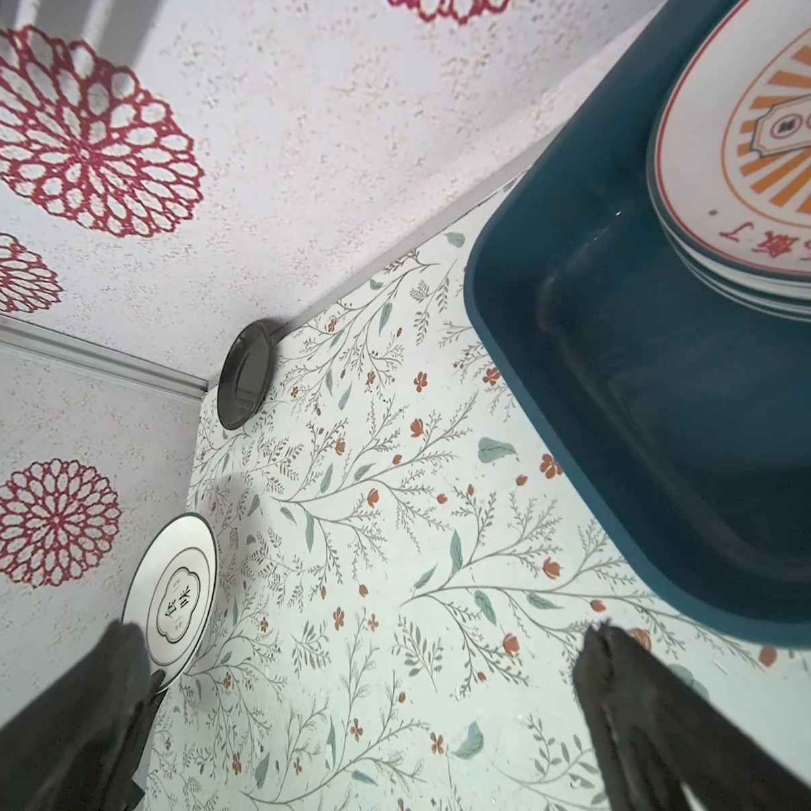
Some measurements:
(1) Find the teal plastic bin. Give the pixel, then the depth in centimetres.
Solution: (x=641, y=392), 26.4 cm
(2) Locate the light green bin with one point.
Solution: no light green bin in this image
